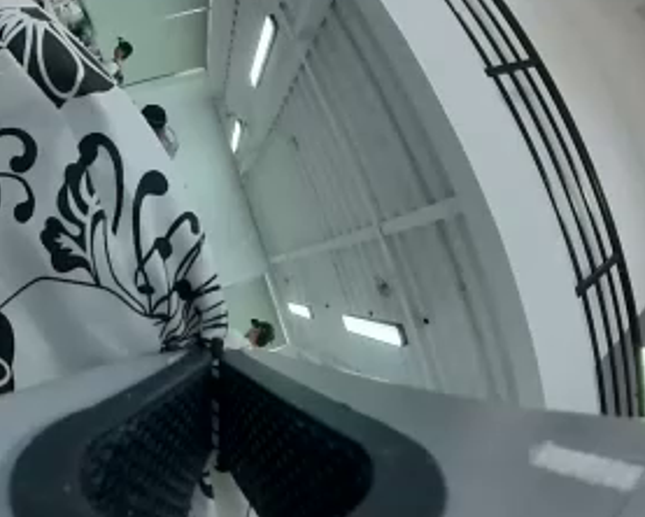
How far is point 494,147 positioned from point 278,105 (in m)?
3.083

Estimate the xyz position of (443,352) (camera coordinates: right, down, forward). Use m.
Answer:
(1.028, 0.797, 3.117)

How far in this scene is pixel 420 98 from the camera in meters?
1.905

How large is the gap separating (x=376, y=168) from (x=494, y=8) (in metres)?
1.562

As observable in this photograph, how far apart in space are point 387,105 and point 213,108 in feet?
13.712

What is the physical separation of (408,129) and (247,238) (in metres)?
3.865

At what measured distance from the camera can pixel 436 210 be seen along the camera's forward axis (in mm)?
2417

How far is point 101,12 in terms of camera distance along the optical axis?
318.6 cm

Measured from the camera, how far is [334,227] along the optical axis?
4.207 meters

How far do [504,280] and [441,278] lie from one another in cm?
89.3

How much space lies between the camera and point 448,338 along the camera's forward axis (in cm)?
299.1

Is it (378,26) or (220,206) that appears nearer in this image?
(378,26)

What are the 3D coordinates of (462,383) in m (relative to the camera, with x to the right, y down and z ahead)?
(1.165, 1.026, 3.009)

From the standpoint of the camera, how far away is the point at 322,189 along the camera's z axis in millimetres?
4142

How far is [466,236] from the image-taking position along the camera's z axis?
241.3 centimetres

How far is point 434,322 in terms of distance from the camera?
3.098m

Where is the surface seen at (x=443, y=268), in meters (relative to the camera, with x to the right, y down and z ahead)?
(0.903, 0.091, 2.758)

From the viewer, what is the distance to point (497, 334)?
8.137 ft

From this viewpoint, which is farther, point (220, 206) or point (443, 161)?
point (220, 206)

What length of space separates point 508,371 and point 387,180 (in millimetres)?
1661
